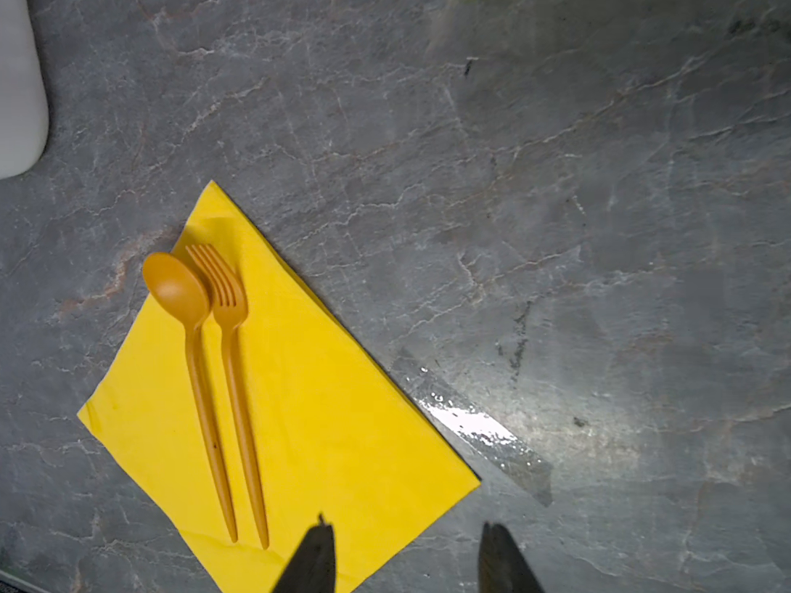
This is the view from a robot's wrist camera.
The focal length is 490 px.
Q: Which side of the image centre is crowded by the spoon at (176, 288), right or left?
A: left
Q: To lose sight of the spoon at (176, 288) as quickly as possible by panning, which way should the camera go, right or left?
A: right
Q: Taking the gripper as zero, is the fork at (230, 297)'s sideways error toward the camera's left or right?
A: left
